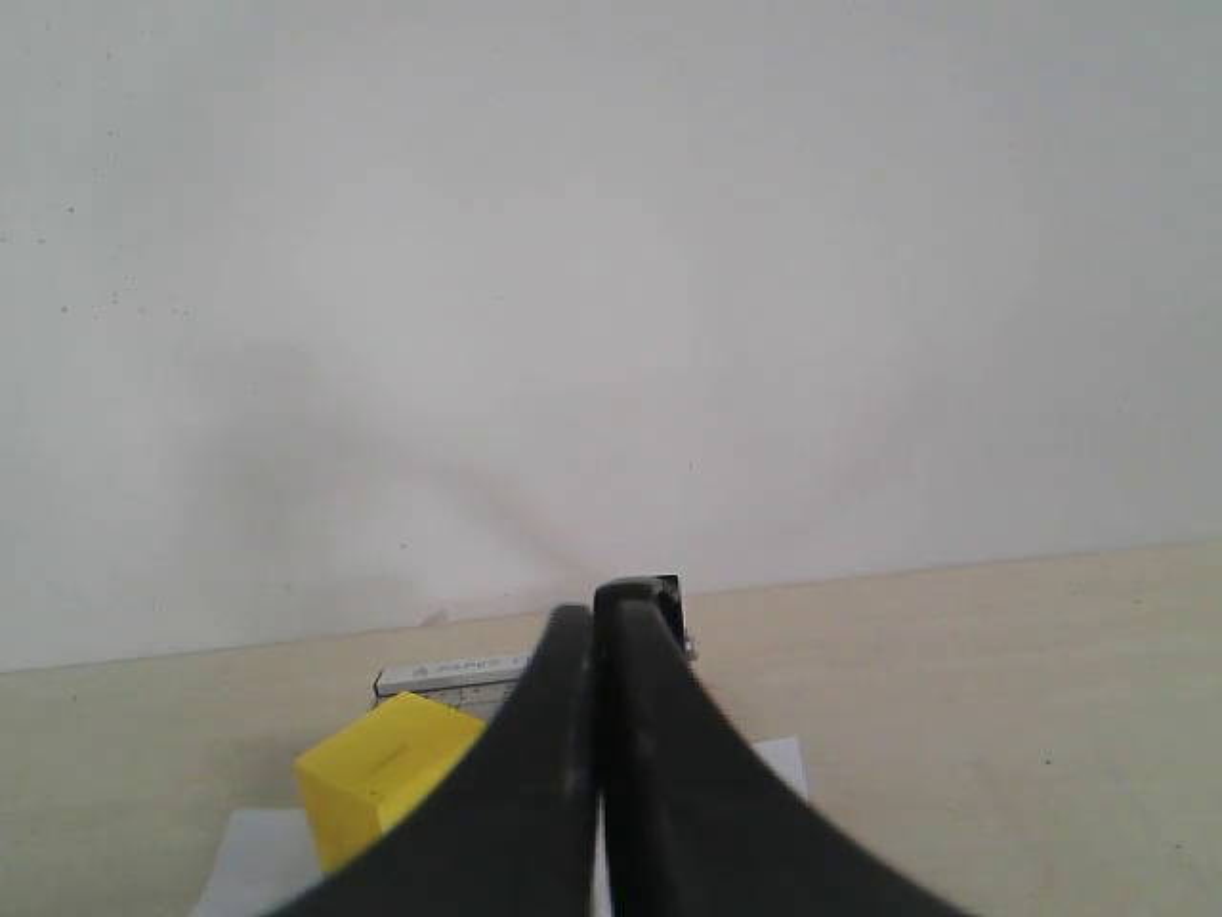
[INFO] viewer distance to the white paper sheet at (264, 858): 426 millimeters
